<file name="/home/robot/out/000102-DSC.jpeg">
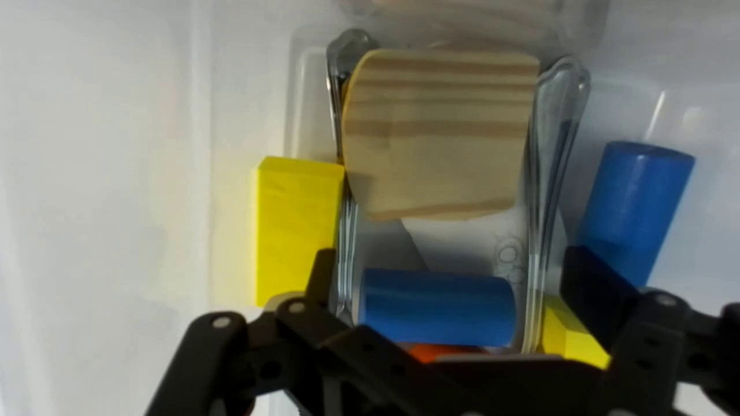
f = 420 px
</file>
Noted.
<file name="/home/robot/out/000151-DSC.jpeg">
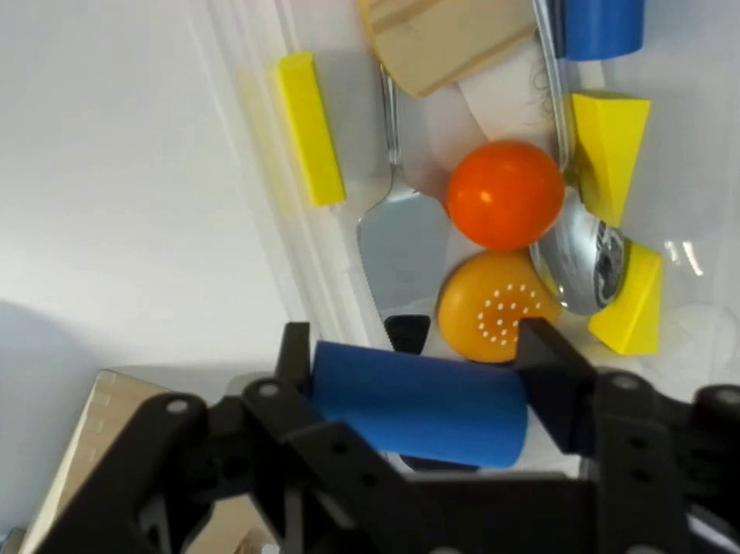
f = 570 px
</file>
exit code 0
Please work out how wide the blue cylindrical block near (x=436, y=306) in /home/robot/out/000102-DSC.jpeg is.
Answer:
Just about 2.9 cm.
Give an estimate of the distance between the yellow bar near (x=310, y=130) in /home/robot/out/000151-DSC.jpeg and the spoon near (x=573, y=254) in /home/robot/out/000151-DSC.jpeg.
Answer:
roughly 15.5 cm
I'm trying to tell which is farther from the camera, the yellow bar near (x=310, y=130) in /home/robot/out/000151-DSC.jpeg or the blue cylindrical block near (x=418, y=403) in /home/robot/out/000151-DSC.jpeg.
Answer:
It would be the yellow bar.
